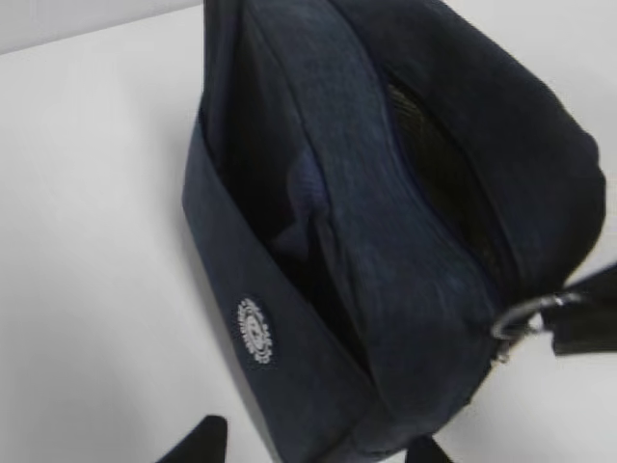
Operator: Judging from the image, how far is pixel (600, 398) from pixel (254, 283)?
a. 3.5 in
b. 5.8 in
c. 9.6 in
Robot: c
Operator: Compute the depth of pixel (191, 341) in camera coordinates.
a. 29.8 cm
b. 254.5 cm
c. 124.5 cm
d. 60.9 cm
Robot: a
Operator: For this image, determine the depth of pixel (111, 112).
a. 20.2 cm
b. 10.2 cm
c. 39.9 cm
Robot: c
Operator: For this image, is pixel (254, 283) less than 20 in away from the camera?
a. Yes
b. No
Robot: a
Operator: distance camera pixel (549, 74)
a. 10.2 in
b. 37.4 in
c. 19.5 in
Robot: c
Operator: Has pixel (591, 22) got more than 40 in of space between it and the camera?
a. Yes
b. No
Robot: b
